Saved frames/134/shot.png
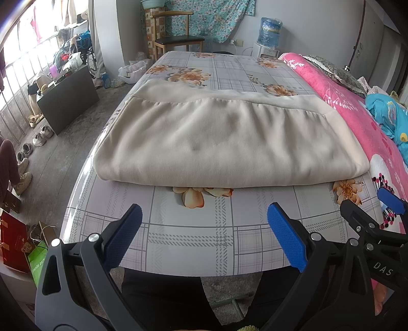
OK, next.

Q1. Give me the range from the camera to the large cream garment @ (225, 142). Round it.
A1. 22 cm

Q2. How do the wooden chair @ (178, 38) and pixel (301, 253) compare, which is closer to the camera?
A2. pixel (301, 253)

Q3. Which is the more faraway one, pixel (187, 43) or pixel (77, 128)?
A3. pixel (187, 43)

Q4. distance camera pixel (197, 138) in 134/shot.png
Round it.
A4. 22 cm

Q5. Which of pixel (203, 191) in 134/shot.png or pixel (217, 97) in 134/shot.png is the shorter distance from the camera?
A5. pixel (203, 191) in 134/shot.png

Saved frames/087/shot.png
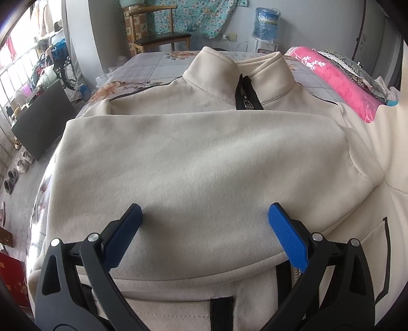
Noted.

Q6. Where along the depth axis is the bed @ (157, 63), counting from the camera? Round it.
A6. 32 cm

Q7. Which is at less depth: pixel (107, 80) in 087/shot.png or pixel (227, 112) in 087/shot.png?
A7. pixel (227, 112) in 087/shot.png

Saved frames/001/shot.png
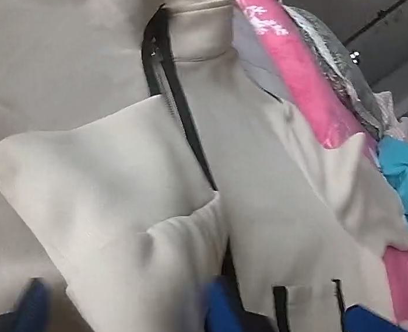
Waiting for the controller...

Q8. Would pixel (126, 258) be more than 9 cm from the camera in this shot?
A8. yes

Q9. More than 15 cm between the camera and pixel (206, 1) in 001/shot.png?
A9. yes

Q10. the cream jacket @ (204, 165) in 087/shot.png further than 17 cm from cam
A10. no

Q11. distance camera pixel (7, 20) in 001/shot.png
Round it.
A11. 19 cm

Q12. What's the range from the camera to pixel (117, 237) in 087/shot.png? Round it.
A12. 7 cm

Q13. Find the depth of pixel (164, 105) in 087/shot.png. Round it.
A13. 20 cm

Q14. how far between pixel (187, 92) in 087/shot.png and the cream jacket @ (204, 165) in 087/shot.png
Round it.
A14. 12 cm

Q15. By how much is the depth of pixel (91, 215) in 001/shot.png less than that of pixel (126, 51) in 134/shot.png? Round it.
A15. 108 cm

